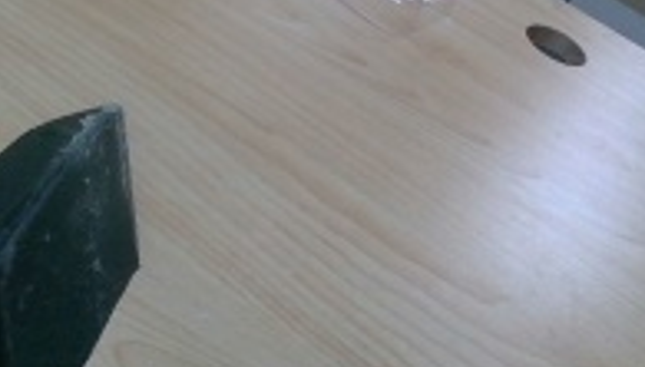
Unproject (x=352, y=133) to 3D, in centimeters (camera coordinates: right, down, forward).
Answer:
(1.6, -2.5, 36.3)

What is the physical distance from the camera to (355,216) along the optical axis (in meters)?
0.322

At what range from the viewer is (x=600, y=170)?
0.411 metres

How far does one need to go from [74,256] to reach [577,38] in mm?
516

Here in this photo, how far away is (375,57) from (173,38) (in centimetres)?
11.8

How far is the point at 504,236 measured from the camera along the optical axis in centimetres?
34.5

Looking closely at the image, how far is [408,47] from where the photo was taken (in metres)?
0.440

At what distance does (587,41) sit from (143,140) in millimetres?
363

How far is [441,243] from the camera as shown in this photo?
1.074 feet

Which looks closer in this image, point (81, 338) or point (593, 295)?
point (81, 338)

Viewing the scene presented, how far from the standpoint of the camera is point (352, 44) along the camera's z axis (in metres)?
0.421

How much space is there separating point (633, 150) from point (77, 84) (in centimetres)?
32.6

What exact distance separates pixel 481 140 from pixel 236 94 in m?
0.138

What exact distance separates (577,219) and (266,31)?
0.649 ft

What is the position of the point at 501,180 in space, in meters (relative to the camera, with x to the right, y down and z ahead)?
(0.095, -0.002, 0.375)

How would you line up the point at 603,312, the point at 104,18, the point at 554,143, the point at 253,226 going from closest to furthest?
the point at 253,226, the point at 603,312, the point at 104,18, the point at 554,143

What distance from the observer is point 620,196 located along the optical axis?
0.400m

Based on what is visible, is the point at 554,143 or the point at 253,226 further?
the point at 554,143

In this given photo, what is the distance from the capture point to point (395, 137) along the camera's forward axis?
37.1cm

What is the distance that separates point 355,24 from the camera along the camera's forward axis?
43.9cm

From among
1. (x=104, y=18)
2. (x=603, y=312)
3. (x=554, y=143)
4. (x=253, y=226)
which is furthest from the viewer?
(x=554, y=143)

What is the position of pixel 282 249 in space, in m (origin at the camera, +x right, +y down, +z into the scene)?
(-0.015, 0.026, 0.296)
